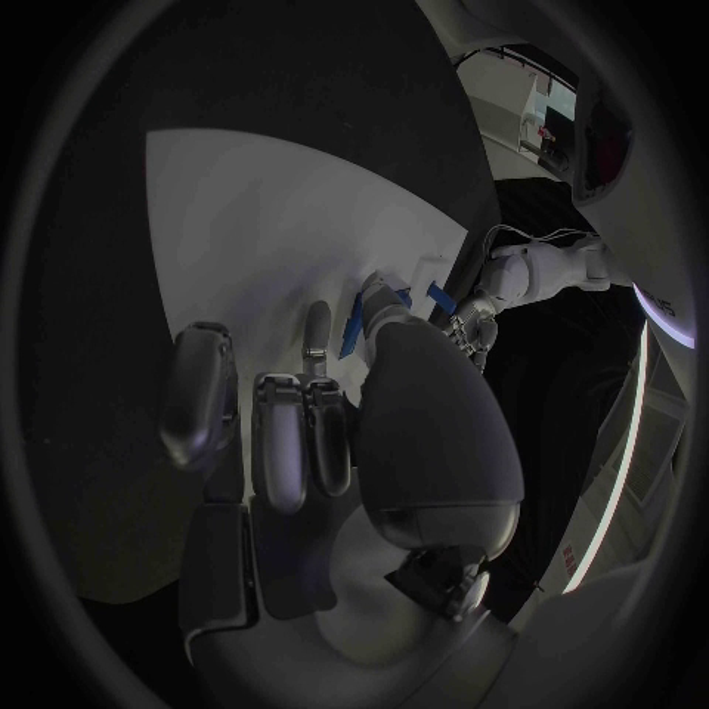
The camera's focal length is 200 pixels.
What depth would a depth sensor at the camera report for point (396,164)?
11.8 centimetres
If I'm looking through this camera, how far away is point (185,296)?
7.1 centimetres
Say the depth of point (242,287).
9.1 centimetres
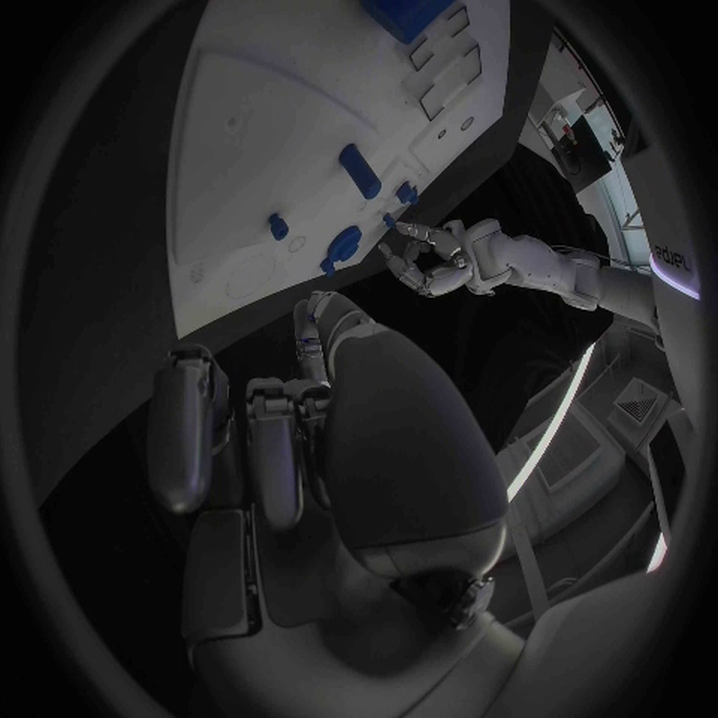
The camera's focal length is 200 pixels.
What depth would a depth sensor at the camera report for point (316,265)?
30.2 centimetres
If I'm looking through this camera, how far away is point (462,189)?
46.1 centimetres
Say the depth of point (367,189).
12.7 centimetres
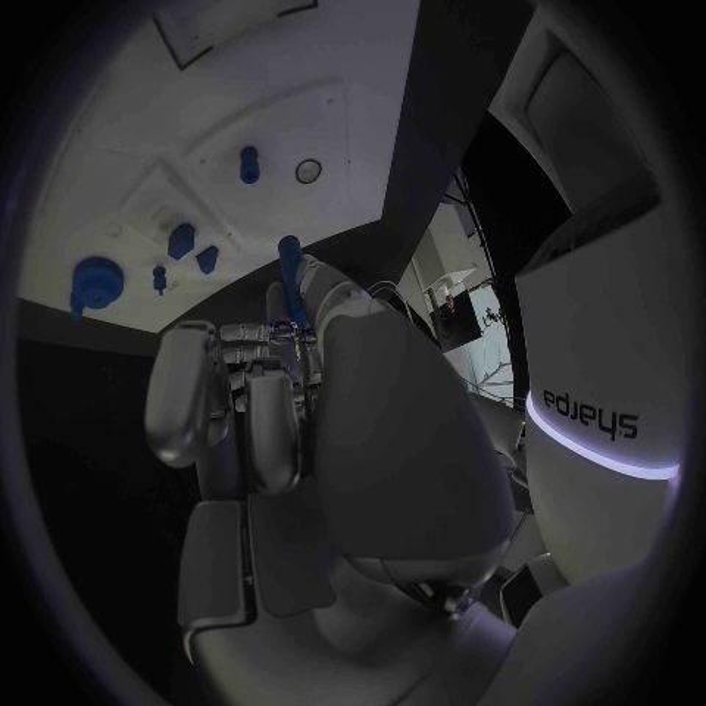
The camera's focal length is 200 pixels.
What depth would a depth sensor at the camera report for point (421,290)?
146.3 centimetres
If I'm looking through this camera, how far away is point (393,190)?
20.2 centimetres
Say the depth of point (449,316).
165.1 centimetres
